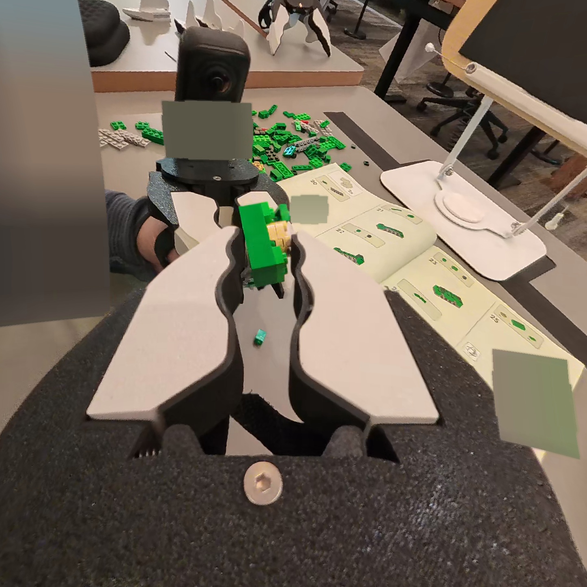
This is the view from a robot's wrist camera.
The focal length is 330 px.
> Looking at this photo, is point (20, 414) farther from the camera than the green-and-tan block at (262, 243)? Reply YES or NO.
NO
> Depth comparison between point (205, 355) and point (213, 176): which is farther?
point (213, 176)
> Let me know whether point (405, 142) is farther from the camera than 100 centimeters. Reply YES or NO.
NO
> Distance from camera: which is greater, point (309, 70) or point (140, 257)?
point (309, 70)
